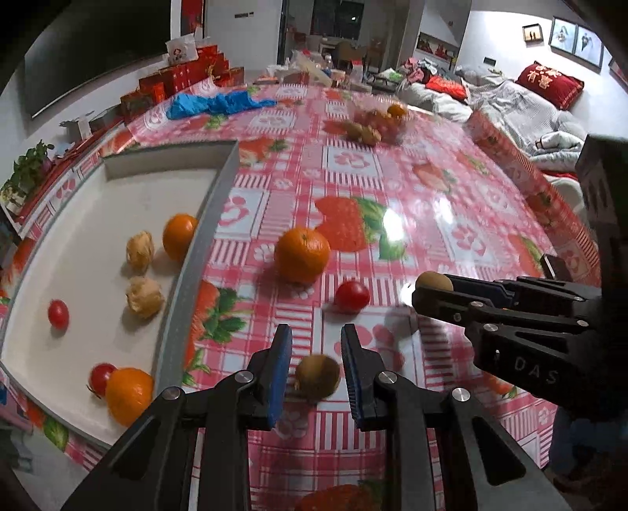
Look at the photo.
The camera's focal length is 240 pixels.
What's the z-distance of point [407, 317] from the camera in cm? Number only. 16.8
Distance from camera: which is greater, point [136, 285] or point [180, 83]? point [180, 83]
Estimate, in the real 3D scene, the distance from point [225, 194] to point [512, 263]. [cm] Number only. 32.6
